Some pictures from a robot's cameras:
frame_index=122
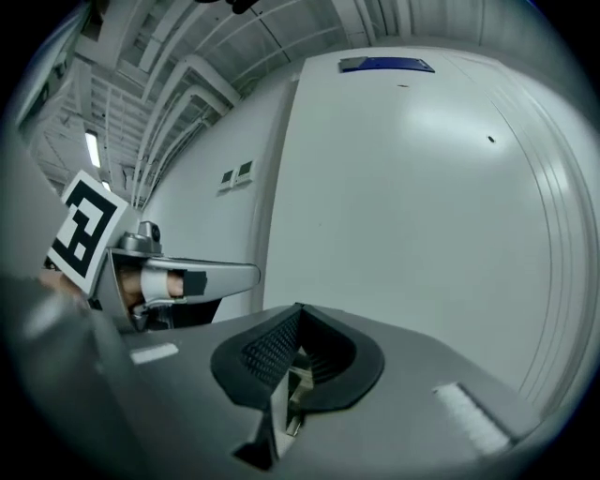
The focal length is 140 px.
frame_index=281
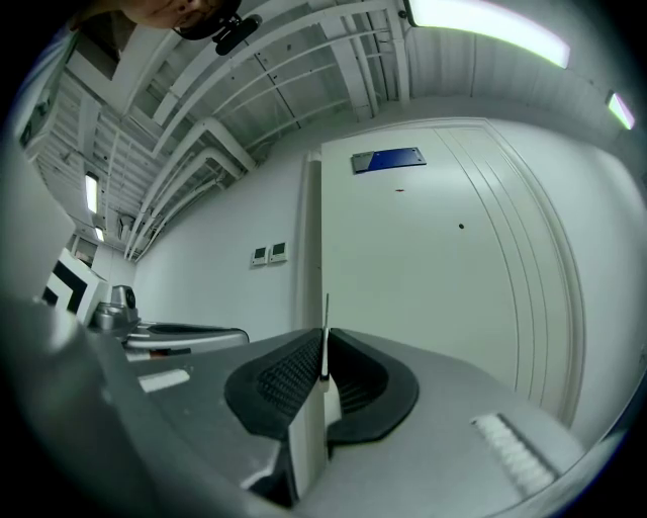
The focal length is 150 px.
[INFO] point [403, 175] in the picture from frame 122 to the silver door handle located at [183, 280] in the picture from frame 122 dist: 0.280 meters
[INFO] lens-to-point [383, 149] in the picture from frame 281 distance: 0.530 meters
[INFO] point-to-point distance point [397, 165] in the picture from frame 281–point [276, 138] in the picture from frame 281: 1.076 meters
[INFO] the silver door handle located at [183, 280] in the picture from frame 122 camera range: 0.084 meters
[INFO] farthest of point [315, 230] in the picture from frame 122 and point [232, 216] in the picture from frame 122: point [232, 216] in the picture from frame 122
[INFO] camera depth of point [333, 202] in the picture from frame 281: 0.503 meters
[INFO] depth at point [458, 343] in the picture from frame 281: 0.271 meters
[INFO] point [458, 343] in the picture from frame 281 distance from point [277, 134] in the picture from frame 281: 1.586 meters
